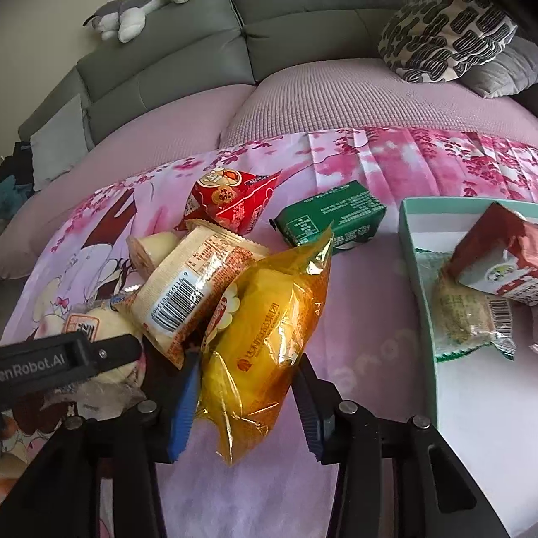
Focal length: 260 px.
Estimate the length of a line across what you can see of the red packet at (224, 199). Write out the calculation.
Actual span ≈ 5.6 cm
Endpoints: (188, 196), (266, 204)
Span in pixels = sqrt((266 - 188)^2 + (204 - 196)^2) = 78 px
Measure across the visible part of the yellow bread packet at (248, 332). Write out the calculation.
Actual span ≈ 4.3 cm
Endpoints: (212, 317), (301, 354)
Span in pixels = sqrt((301 - 212)^2 + (354 - 317)^2) = 96 px
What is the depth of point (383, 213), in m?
0.14
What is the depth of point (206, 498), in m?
0.11
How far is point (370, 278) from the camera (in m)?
0.14
